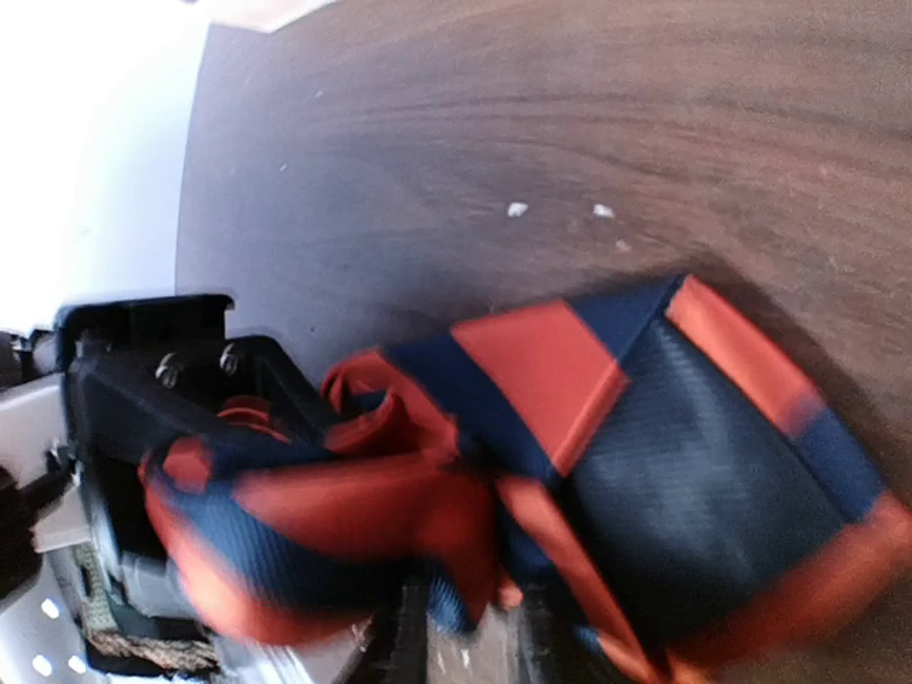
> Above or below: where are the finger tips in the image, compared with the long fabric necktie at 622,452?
below
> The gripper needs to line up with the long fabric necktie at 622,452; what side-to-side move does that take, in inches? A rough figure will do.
right by 1 in
